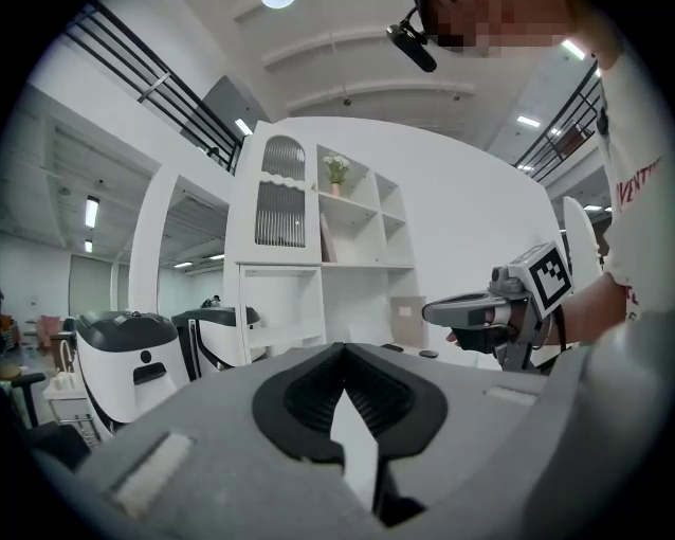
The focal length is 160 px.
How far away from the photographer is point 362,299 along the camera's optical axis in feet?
3.27

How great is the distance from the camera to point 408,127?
4.425ft

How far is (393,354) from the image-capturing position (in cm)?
9.1

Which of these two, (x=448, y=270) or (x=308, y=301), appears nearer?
(x=308, y=301)

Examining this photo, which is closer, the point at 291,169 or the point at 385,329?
the point at 291,169

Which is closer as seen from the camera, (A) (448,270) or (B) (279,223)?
(B) (279,223)

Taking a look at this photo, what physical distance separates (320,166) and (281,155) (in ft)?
0.98

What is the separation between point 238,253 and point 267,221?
13.6cm

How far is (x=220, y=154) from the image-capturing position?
5.574 feet

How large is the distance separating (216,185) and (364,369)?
7.617 ft

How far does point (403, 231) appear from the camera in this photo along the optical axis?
40.84 inches

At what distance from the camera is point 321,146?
687 mm

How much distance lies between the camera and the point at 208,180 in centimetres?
141.1

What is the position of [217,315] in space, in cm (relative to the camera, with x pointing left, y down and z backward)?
(81.0, 30.7, -91.5)

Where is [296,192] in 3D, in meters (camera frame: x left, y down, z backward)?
(0.151, -0.287, -0.545)

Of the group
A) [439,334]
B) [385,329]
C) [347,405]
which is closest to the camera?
[347,405]

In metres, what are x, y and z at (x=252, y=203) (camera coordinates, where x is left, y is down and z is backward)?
(0.269, -0.208, -0.448)

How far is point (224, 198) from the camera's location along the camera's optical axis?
5.433 ft

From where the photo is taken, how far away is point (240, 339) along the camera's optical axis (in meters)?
0.40

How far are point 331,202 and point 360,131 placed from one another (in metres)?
1.44

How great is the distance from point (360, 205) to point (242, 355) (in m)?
0.82

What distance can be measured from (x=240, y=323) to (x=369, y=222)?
2.689ft

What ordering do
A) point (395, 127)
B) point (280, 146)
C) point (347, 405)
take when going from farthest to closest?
point (395, 127), point (280, 146), point (347, 405)
